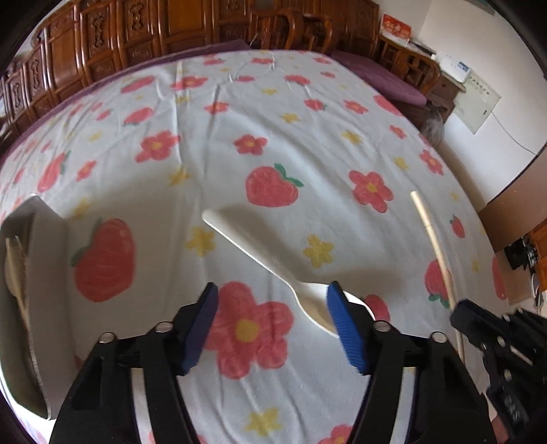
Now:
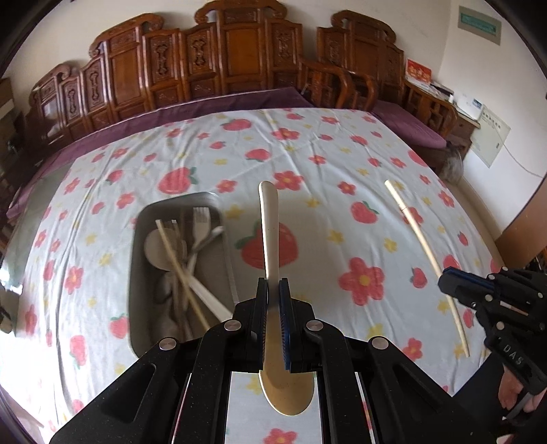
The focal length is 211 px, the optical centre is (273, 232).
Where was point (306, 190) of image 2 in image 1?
[177, 156]
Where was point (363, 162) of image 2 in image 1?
[294, 105]
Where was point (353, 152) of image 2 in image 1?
[283, 93]
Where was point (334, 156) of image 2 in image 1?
[248, 100]
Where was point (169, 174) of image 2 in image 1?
[49, 165]
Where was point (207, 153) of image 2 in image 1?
[89, 128]
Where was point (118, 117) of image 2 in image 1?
[58, 100]
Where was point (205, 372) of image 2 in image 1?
on the gripper
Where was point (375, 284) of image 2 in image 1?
[269, 338]
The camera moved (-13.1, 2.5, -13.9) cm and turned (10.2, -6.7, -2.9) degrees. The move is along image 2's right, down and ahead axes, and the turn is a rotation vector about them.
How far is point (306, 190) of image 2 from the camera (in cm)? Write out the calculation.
Match in image 1: (177, 156)
Lens distortion: too large to triangulate
Depth ≈ 35.6 cm
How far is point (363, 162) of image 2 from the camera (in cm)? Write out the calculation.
Match in image 1: (294, 105)
Lens distortion: too large to triangulate
Depth ≈ 42.1 cm
